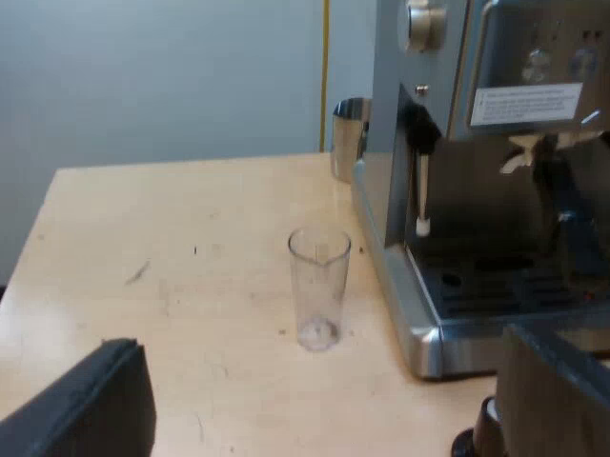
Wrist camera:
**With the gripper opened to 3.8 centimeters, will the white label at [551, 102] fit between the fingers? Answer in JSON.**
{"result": true}

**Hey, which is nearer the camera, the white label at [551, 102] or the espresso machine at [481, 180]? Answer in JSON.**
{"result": "white label"}

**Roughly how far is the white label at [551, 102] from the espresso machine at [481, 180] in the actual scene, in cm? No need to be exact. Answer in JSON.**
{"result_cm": 16}

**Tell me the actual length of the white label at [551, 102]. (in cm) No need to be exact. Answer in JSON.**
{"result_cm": 7}

